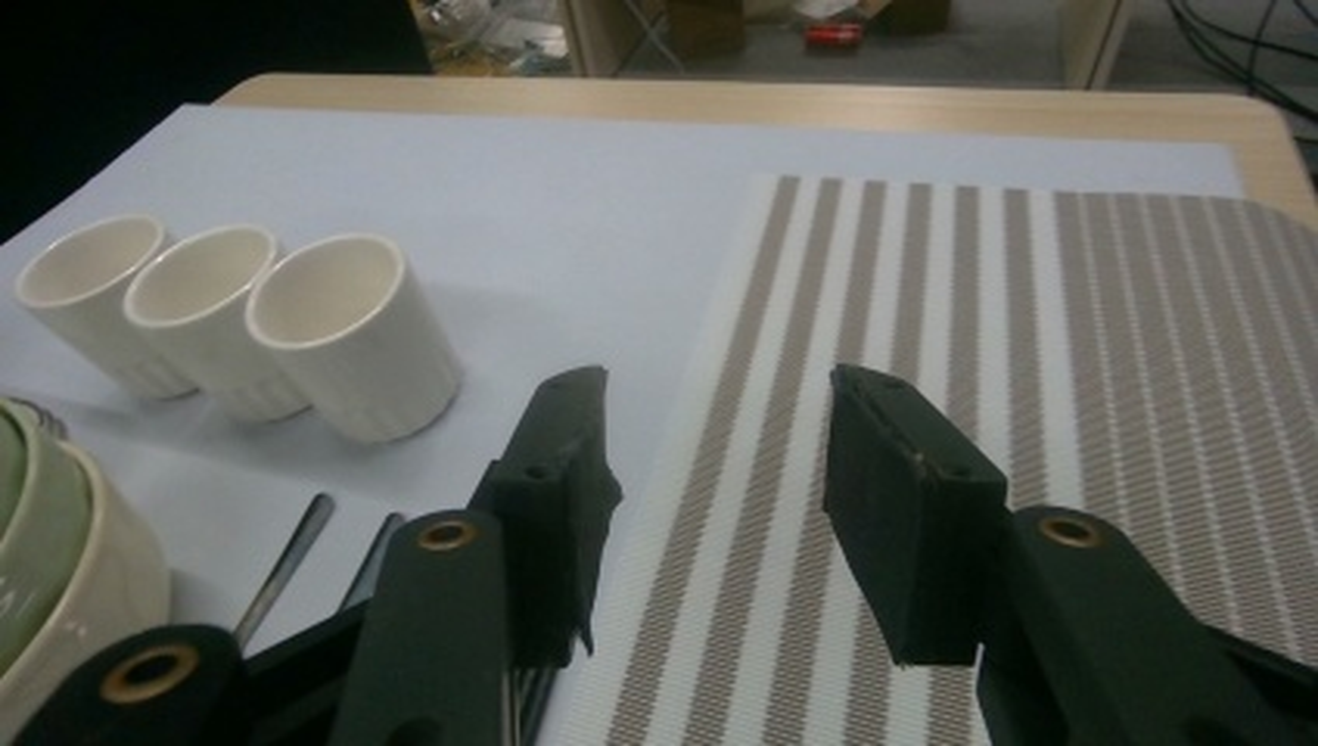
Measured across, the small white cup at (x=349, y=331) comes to 2.3 inches.
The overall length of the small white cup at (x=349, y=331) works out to 3.4 inches.
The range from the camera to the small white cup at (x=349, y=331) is 9.4 inches.
